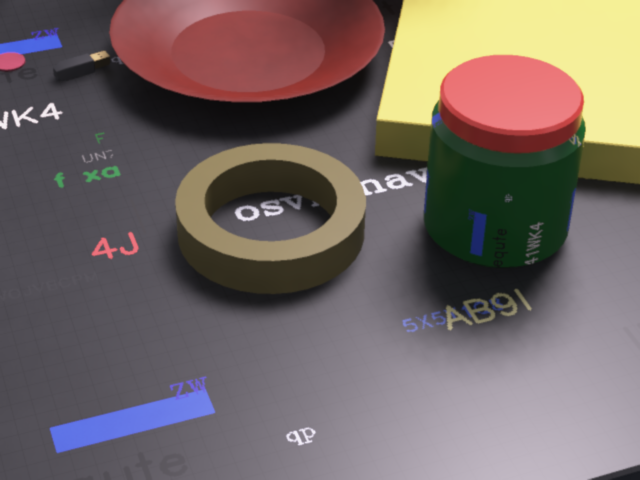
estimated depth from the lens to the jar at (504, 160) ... 72.2 cm
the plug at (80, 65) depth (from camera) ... 91.3 cm
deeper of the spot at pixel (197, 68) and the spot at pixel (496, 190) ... the spot at pixel (197, 68)
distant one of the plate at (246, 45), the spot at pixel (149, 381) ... the plate at (246, 45)
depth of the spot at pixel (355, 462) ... 66.1 cm
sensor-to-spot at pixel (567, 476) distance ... 65.6 cm
